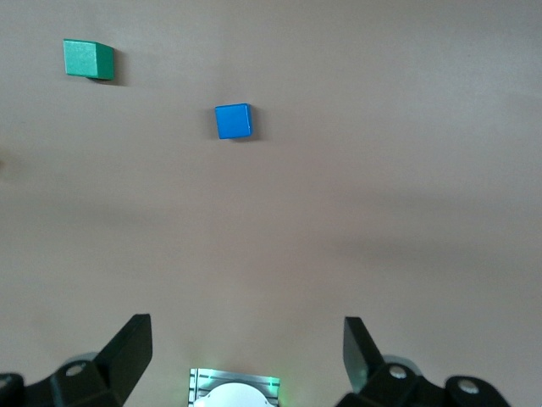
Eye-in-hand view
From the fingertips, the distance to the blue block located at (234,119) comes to 39.4 centimeters.
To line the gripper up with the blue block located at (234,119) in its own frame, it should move 4.6 centimeters left and 15.1 centimeters up.
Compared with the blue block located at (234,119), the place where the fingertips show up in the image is lower.
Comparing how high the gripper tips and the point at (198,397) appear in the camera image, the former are higher.
